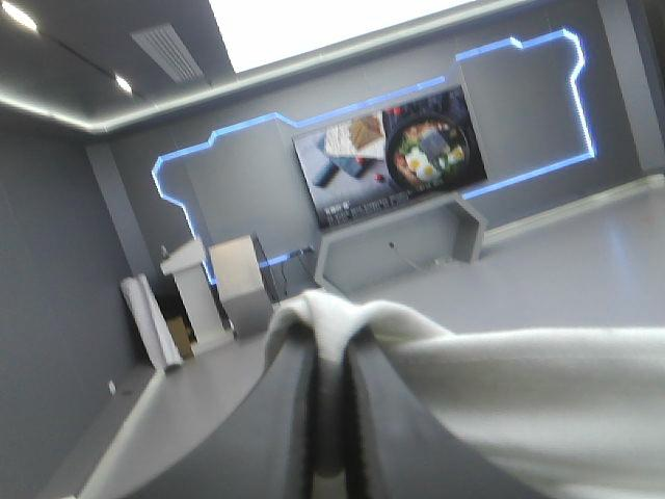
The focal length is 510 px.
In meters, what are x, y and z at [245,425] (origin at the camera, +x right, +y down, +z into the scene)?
(-0.013, 0.031, 0.078)

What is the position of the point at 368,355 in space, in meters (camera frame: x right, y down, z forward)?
(0.008, 0.026, 0.100)

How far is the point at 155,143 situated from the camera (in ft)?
18.496

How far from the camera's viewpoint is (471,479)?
6.2cm

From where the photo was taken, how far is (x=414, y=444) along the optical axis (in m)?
0.071

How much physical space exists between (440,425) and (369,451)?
13 mm

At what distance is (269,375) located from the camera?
0.090 m

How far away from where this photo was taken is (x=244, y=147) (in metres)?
5.608

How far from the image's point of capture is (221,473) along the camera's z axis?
63 millimetres

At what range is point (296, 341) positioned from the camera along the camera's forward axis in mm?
105

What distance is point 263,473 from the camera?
0.063 metres

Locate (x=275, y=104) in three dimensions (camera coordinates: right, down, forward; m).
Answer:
(-0.572, -1.300, 5.589)

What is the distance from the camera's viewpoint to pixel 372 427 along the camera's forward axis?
0.075 metres
